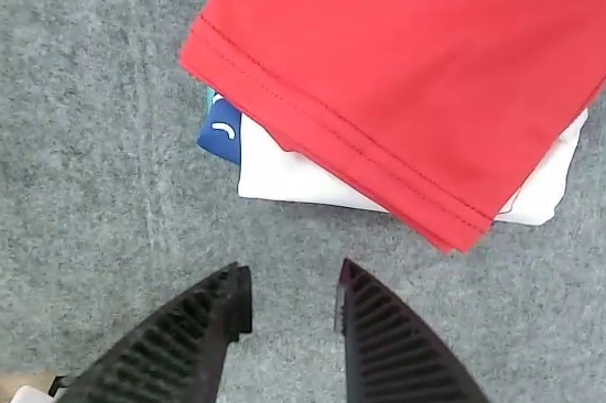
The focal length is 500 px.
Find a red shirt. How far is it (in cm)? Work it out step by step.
Position in the image: (420, 79)
Endpoints: (214, 104), (587, 104)
Apparent size = 587 - 214 = 373 px
True size ≈ 15.3 cm
Distance from the camera = focal length * true size / apparent size = 500 * 15.3 / 373 = 20.5 cm
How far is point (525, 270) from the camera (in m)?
0.307
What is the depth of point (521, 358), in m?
0.322
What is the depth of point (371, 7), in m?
0.195
